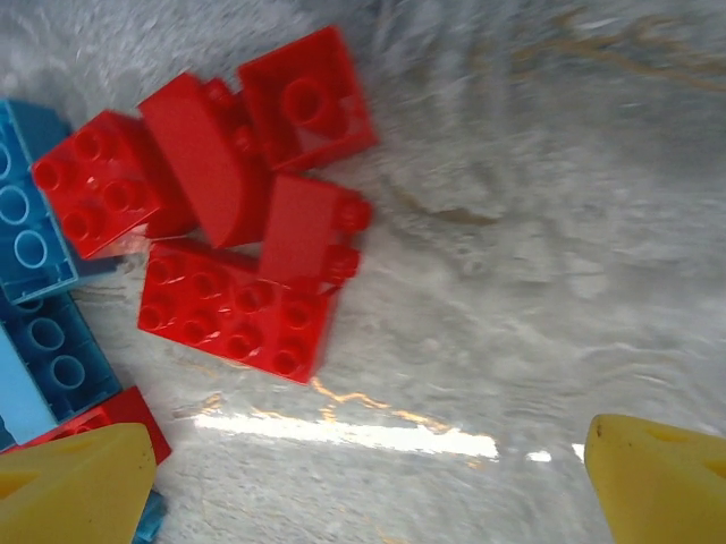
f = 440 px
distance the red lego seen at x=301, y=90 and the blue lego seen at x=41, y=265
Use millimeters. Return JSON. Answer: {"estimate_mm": 109}
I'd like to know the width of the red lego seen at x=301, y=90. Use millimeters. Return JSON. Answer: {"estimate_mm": 32}
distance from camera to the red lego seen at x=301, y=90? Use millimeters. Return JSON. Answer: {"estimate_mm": 126}
